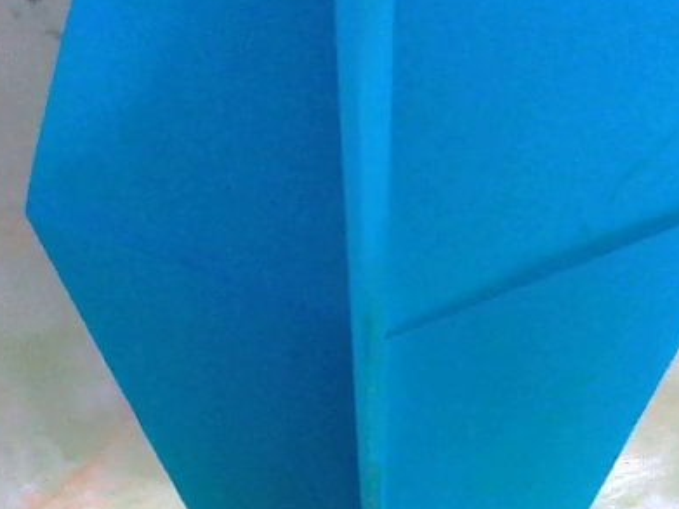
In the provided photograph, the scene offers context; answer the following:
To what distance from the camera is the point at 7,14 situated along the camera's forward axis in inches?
4.58

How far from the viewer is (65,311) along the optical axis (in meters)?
0.120

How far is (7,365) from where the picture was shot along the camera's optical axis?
0.120 meters

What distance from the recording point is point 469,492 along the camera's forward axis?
0.300ft

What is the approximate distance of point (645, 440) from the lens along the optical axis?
136 mm

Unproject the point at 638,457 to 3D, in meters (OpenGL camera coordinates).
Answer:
(0.062, -0.042, -0.136)

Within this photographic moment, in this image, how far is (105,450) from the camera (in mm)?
123

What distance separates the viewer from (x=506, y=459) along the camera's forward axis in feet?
0.296

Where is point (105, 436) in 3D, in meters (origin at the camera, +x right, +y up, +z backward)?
(-0.042, -0.033, -0.122)

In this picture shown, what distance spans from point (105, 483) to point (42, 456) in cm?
1.2

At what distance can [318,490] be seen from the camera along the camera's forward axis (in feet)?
0.314

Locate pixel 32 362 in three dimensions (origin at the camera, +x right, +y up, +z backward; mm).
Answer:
(-54, -19, -120)

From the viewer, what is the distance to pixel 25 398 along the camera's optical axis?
0.120m
